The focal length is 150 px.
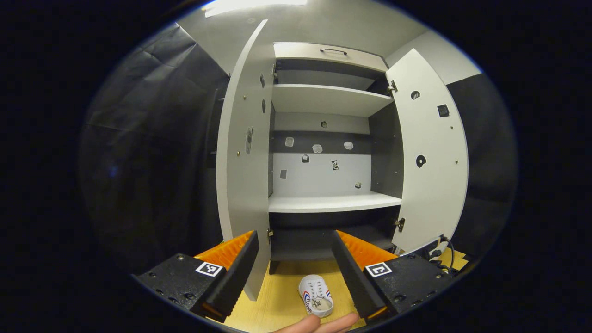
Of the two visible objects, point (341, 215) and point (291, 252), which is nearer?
point (291, 252)

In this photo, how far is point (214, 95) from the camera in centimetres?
77.0

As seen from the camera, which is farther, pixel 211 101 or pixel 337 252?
pixel 211 101

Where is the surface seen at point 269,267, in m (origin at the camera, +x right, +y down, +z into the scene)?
(-0.088, 0.381, 0.389)

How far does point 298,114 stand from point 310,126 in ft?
0.278

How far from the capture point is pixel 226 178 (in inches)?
5.75

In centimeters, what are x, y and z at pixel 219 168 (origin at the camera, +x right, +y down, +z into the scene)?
(-8.1, 0.0, 14.4)

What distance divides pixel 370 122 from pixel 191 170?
0.955 metres

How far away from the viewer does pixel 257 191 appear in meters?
0.284

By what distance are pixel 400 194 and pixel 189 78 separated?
1.121 meters

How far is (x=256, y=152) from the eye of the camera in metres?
0.275

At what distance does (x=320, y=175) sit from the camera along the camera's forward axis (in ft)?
2.142

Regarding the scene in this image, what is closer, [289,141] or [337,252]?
[337,252]

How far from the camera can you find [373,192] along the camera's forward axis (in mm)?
600

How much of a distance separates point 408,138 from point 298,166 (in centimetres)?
46.3

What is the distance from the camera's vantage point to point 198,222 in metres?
0.650

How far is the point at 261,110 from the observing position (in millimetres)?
291
